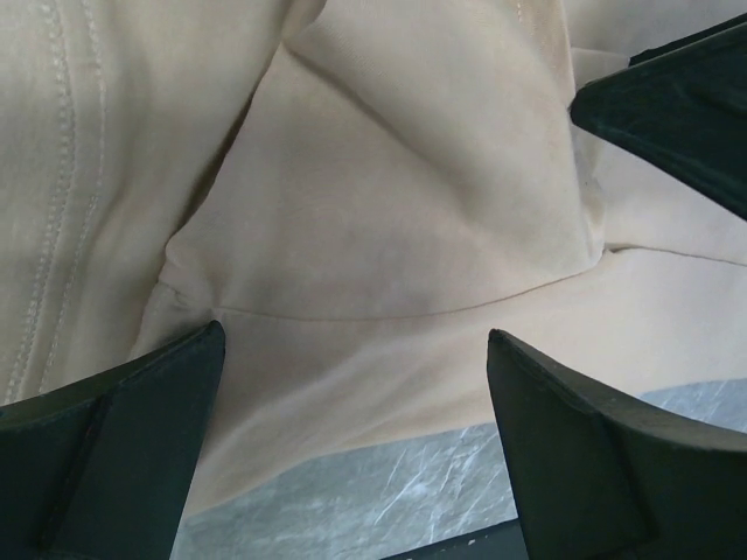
[request] Which way should I jog the tool to line it up with the tan cloth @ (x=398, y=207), left or right? Return JSON.
[reply] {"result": "right"}
[request] Along the gripper's pointing direction, would the tan cloth lie beyond a 1 inch advance? Return JSON.
[reply] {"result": true}
